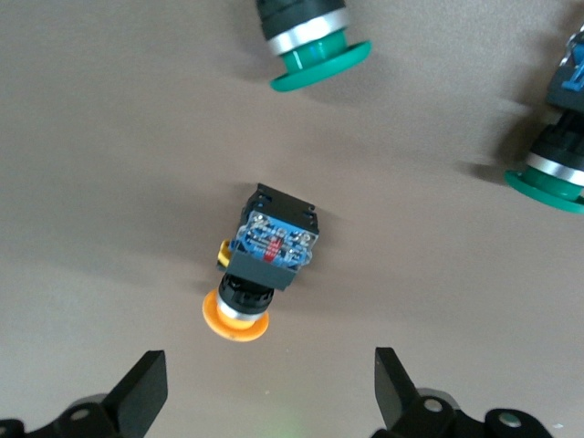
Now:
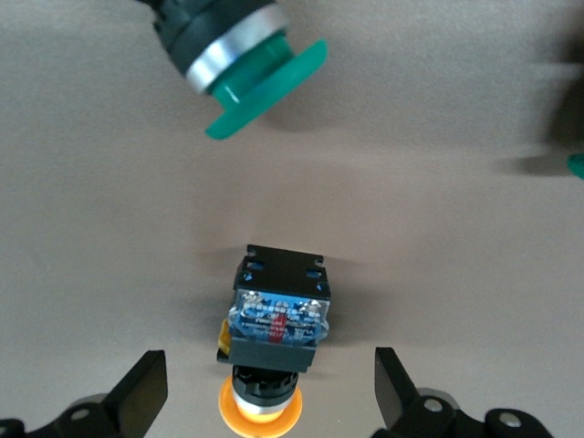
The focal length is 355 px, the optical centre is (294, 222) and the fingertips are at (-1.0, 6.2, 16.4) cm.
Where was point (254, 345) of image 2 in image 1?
[251, 259]
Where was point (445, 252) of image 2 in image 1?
[405, 223]
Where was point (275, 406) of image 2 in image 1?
[250, 315]
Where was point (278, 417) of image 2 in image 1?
[248, 327]
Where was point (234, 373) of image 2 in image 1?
[224, 283]
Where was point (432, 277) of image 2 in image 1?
[391, 242]
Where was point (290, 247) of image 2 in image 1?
[291, 193]
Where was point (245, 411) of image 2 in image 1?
[223, 316]
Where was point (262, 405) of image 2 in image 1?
[241, 312]
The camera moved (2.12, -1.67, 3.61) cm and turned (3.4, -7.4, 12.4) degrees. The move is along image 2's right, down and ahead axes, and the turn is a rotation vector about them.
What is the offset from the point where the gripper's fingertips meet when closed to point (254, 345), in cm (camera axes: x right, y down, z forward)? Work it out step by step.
Match in image 1: (251, 259)
Lens distortion: small
With the camera's turn undone = (251, 259) rotated by (-3.4, 7.4, -12.4) degrees = (308, 284)
Shift in y = 284 − 345 = -61 px
Pixels from centre = 284 − 222 = 62 px
Depth = (focal length × move down − pixels from centre × move ahead) / shift = (355 × (-1.67) − 62 × 3.61) / (-61) = (-592.85 − 223.82) / (-61) = -816.67 / (-61) = 13.4 cm
Right of the camera = (x − centre x) × depth / focal length = (254 − 294) × 13.4 / 355 = -1.5 cm
Down from the camera = (y − centre y) × depth / focal length = (345 − 222) × 13.4 / 355 = 4.6 cm
From the fingertips = (right, down, depth) − fingertips = (-1.5, 4.6, 13.4) − (-1.0, 6.2, 16.4) = (-0.5, -1.6, -3.0) cm
Between the fingers? no
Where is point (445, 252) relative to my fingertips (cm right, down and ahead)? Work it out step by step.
Match in image 1: (405, 223)
Lens distortion: small
With the camera's turn undone = (405, 223) rotated by (-3.4, 7.4, -12.4) degrees = (457, 214)
Shift in y = 214 − 252 = -38 px
Pixels from centre = 214 − 222 = -8 px
Depth = (focal length × move down − pixels from centre × move ahead) / shift = (355 × (-1.67) − (-8) × 3.61) / (-38) = (-592.85 − (-28.88)) / (-38) = -563.97 / (-38) = 14.8 cm
Right of the camera = (x − centre x) × depth / focal length = (445 − 294) × 14.8 / 355 = 6.3 cm
Down from the camera = (y − centre y) × depth / focal length = (252 − 222) × 14.8 / 355 = 1.3 cm
From the fingertips = (right, down, depth) − fingertips = (6.3, 1.3, 14.8) − (-1.0, 6.2, 16.4) = (7.3, -4.9, -1.6) cm
Between the fingers? no
